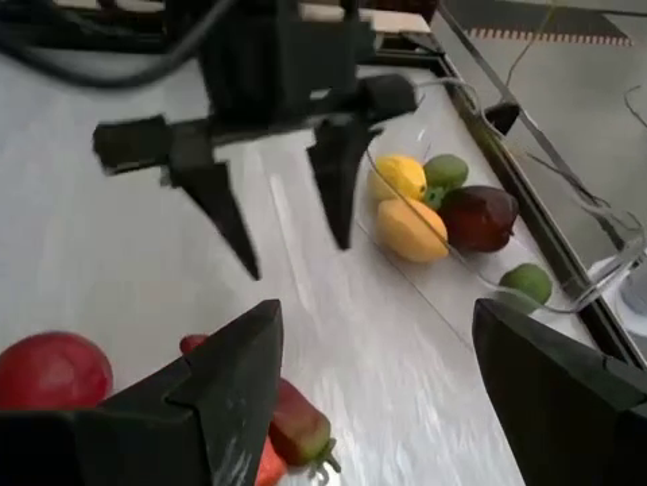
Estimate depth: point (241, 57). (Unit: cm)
approximately 22.0 centimetres
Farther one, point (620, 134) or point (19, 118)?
point (620, 134)
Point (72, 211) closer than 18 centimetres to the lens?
no
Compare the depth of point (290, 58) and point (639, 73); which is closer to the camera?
point (290, 58)
